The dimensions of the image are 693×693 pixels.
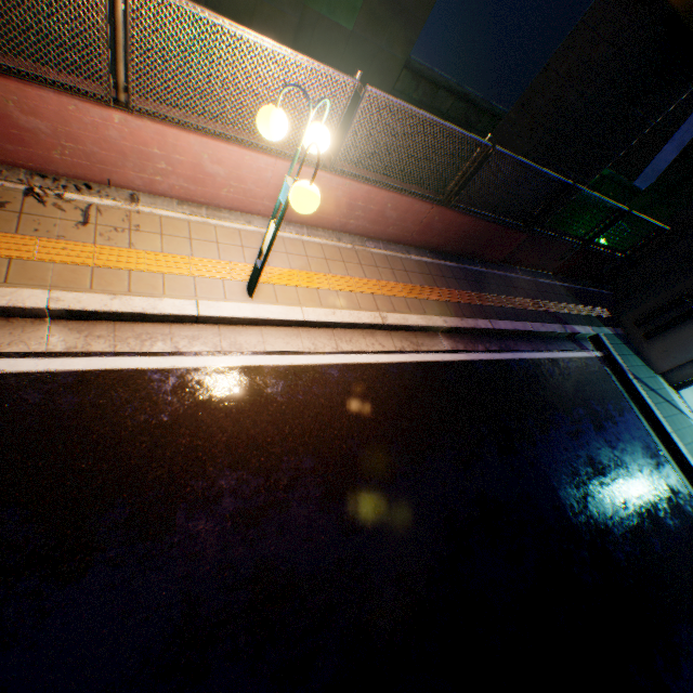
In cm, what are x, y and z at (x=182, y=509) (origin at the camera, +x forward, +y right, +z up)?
(320, -151, -150)

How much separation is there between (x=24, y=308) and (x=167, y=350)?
129 centimetres

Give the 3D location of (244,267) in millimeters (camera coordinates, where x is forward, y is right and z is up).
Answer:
(4832, -1427, 1095)

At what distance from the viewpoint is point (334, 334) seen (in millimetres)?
5199

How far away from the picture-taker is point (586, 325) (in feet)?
30.1

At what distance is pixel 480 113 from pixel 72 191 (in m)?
21.8

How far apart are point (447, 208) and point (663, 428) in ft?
23.7

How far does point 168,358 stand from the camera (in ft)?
12.8

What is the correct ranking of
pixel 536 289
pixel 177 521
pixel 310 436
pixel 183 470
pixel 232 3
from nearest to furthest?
pixel 177 521 → pixel 183 470 → pixel 310 436 → pixel 536 289 → pixel 232 3

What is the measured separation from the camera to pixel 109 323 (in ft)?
12.4

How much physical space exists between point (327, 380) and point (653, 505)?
6.85m

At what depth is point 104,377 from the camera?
3494mm

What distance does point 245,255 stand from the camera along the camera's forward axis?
498 cm

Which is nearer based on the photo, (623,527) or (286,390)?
(286,390)

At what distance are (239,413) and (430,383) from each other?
10.0 ft

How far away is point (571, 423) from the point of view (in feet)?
22.3

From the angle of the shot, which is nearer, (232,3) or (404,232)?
(404,232)

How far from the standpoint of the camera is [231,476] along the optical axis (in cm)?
353

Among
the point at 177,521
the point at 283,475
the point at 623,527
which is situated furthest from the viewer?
the point at 623,527

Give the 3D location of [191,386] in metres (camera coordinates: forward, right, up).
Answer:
(3.84, -1.72, -0.44)

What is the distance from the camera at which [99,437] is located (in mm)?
3203

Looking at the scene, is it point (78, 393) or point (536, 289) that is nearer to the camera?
point (78, 393)

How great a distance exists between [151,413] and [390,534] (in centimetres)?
292
